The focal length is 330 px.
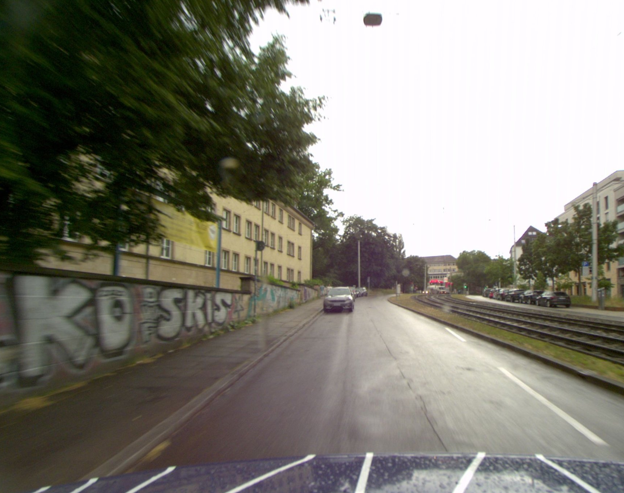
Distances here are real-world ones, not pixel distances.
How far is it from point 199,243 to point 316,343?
512cm

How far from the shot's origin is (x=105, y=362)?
5755mm

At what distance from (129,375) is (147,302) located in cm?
136

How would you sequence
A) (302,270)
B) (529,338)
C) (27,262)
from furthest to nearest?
(302,270) > (529,338) > (27,262)

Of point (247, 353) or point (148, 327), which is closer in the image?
point (148, 327)

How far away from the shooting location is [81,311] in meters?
5.43

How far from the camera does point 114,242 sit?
7.98 metres

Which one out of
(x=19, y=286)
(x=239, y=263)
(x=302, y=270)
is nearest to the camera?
(x=19, y=286)

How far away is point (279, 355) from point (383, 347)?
277cm

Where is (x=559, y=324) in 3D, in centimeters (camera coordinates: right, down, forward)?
(1056, 325, 1218)

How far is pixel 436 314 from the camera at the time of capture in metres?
16.0

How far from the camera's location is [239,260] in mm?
35186

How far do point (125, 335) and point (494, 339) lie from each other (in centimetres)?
874

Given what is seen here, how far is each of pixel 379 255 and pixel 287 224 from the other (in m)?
31.2

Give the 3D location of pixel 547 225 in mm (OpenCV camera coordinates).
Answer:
(27060, -2610, 34325)

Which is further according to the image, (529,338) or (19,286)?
(529,338)

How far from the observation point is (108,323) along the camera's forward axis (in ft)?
19.3

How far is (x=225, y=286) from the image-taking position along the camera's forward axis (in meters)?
32.2

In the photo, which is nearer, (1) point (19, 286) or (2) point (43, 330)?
(1) point (19, 286)

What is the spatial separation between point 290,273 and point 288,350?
39.5 meters

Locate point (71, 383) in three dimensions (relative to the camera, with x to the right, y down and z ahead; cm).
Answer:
(-329, 195, 510)

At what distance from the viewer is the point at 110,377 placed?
583 centimetres

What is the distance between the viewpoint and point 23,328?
179 inches
